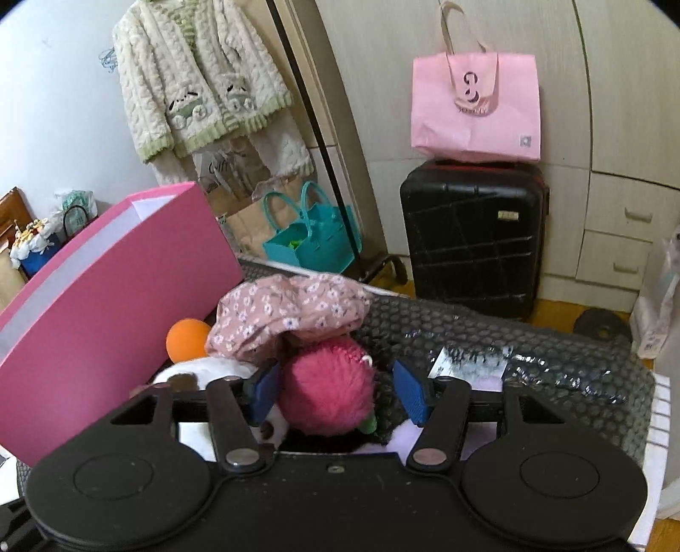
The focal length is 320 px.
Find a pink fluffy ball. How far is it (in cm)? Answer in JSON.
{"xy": [327, 387], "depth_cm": 14.0}
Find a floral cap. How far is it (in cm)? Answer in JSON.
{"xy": [289, 309], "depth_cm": 14.7}
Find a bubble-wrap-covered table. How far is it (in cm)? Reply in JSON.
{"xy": [531, 339], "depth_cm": 15.7}
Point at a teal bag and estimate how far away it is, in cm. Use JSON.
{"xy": [314, 237], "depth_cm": 99.4}
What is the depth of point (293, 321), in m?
0.14
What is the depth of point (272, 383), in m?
0.12
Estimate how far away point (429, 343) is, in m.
0.18
